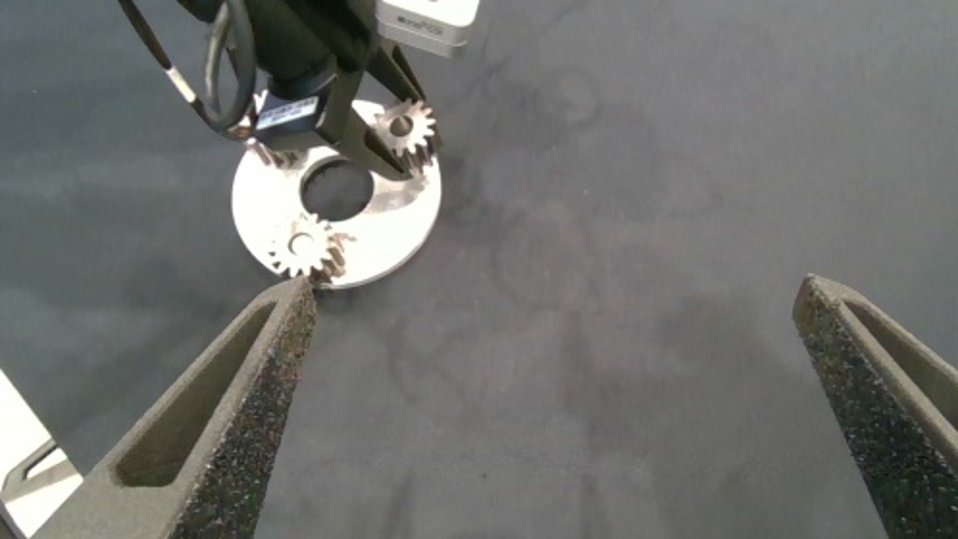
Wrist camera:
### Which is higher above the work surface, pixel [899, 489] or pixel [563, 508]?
Pixel [899, 489].

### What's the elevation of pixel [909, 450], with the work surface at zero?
28.6cm.

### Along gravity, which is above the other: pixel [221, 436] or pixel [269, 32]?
Pixel [221, 436].

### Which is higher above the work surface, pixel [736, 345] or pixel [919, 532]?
Pixel [919, 532].

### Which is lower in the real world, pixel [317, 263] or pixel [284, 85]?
Pixel [317, 263].

